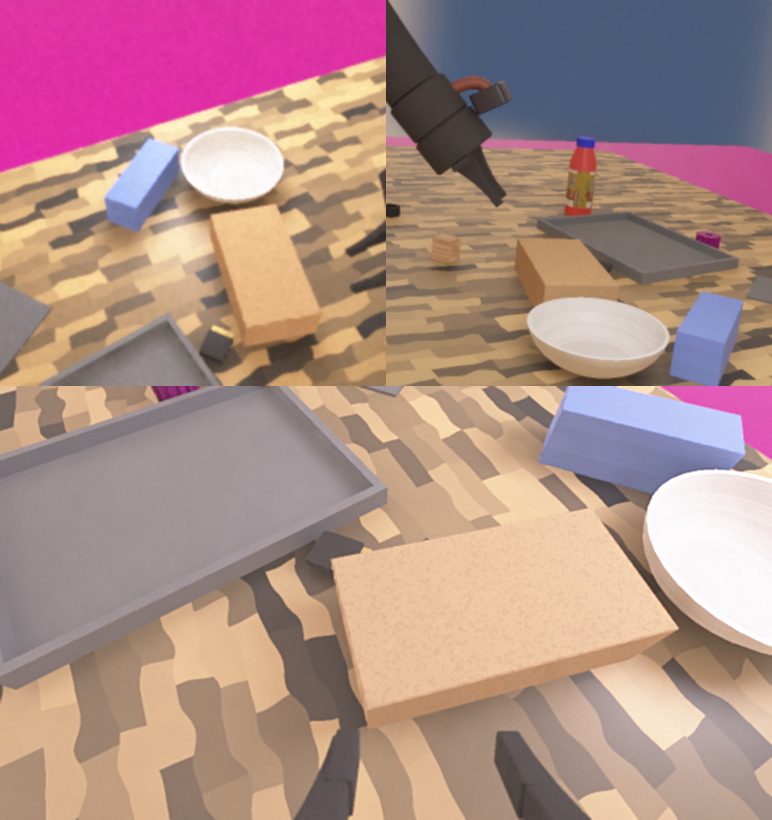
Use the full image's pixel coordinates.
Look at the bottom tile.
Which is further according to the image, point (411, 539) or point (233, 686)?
point (411, 539)

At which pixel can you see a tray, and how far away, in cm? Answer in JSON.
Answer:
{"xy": [160, 515], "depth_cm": 24.2}

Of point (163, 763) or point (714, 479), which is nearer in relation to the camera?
point (163, 763)

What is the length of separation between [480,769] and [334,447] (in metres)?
0.226

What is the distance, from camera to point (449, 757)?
175 millimetres

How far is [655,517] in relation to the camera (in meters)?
0.226

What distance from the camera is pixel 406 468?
0.274 m

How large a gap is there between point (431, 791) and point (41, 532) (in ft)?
0.913

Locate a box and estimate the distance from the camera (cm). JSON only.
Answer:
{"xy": [491, 613], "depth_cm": 16.9}

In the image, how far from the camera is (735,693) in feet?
0.633

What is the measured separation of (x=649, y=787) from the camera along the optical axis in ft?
0.558

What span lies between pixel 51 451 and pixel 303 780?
11.38 inches

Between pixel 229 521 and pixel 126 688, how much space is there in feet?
0.375

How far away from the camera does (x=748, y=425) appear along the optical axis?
1.388 meters

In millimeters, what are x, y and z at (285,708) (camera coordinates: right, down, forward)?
(-50, 53, 185)

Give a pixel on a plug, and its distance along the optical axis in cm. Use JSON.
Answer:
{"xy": [331, 550], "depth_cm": 22.3}

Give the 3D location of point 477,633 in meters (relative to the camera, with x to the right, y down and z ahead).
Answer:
(0.040, 0.014, 0.164)

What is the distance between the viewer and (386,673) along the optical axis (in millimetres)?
154

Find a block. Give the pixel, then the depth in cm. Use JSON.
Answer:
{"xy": [638, 436], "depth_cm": 23.9}

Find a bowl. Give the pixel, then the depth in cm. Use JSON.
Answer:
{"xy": [716, 551], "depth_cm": 23.5}

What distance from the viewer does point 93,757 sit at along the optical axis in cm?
17.1

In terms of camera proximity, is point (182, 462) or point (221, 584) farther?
point (182, 462)
